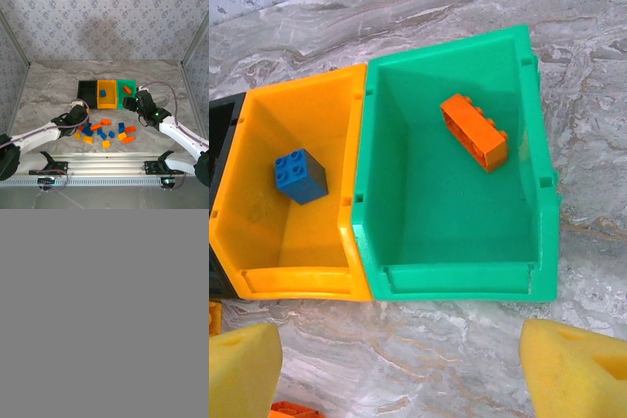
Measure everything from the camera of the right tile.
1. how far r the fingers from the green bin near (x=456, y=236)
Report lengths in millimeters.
183mm.
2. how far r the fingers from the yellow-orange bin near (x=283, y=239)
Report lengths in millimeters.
254mm.
